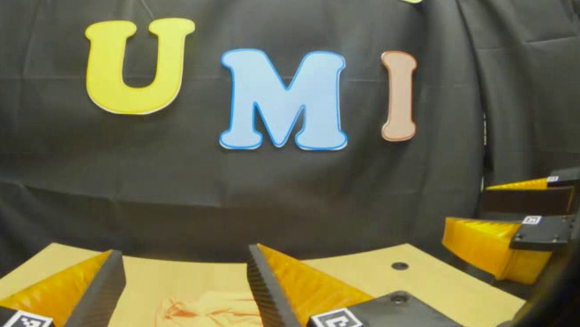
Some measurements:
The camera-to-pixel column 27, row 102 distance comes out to twenty-two inches.
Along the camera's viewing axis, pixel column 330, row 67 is thirty-two inches out.
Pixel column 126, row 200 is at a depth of twenty-seven inches.
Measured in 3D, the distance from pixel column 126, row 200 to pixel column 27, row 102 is nineteen inches.
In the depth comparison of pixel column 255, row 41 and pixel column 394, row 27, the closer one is pixel column 255, row 41.
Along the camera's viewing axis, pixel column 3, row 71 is twenty inches out.
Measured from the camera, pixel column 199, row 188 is twenty-nine inches away.
